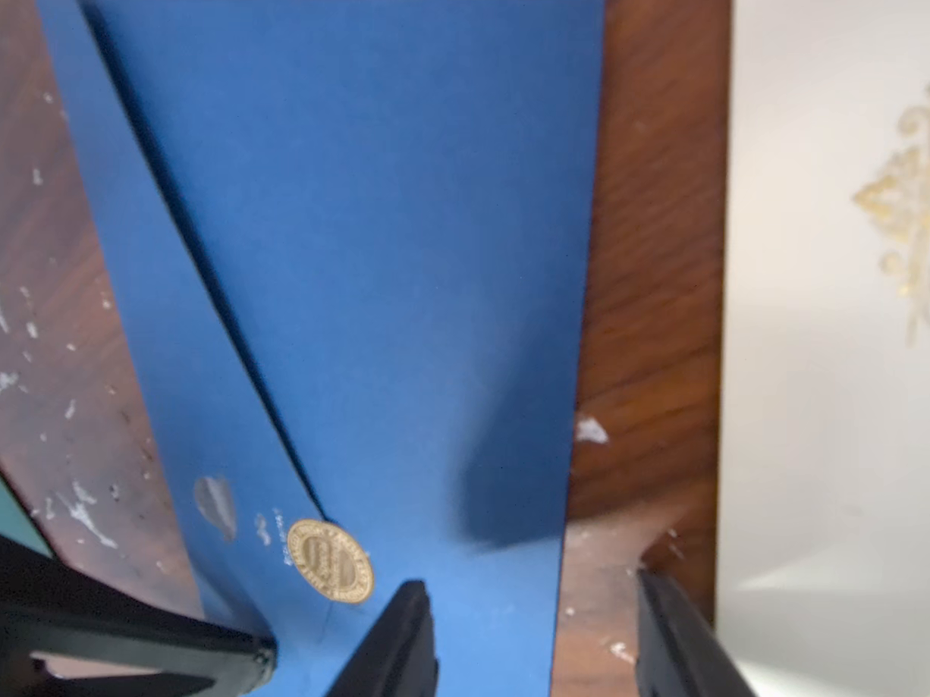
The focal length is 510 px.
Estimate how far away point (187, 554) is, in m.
0.156
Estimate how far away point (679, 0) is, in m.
0.068
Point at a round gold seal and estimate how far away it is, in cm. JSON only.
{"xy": [334, 564], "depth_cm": 13.1}
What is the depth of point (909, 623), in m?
0.082
